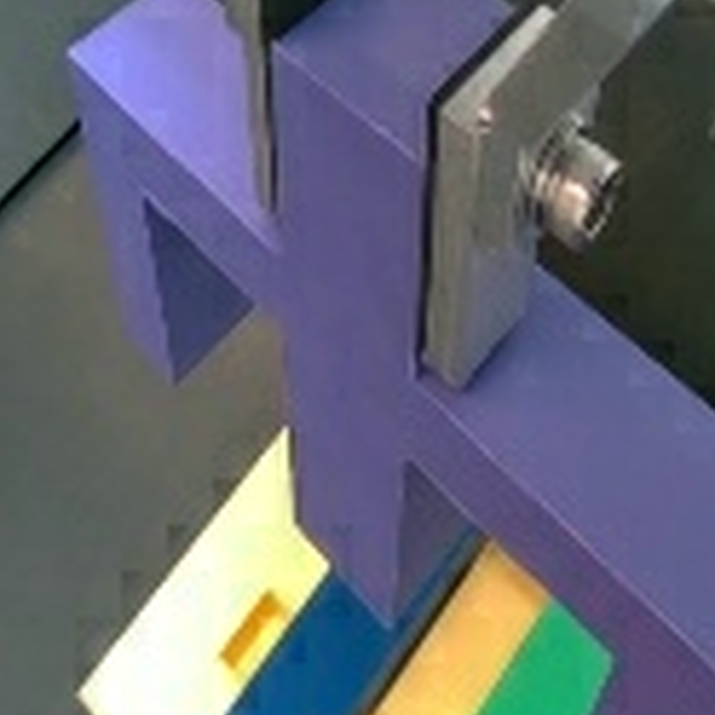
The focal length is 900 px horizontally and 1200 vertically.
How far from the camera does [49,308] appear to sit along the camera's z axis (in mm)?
516

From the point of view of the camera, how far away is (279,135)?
14.4 centimetres

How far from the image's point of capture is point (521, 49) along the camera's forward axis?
0.121m

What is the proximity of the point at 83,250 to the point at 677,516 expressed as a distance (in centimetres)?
45.3

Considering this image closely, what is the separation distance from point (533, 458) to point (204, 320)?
0.111m

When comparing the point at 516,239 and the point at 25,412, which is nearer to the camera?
the point at 516,239

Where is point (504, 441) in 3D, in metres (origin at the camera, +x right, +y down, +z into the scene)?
(0.023, 0.010, 0.143)

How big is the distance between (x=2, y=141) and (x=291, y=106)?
0.456 meters

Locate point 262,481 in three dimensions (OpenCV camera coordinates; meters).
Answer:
(-0.044, 0.043, 0.411)

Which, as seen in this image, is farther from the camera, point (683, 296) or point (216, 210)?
point (683, 296)

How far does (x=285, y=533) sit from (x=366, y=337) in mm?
259

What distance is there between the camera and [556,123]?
0.116 metres

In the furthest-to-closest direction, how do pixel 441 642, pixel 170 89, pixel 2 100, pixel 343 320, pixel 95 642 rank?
pixel 2 100 → pixel 95 642 → pixel 441 642 → pixel 170 89 → pixel 343 320

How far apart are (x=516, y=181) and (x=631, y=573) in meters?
0.047

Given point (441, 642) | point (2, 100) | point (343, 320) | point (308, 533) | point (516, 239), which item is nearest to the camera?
point (516, 239)

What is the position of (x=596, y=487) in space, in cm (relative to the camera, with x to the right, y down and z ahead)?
(3.7, 1.5, 13.8)

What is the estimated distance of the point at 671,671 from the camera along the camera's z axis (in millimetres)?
131

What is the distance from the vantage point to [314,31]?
137mm

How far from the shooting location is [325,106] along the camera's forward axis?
0.132 m

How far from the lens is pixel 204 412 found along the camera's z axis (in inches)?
19.20

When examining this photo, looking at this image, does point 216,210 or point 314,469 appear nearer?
point 216,210

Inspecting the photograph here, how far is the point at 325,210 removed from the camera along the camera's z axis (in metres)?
0.144

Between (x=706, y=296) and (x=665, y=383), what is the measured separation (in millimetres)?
325
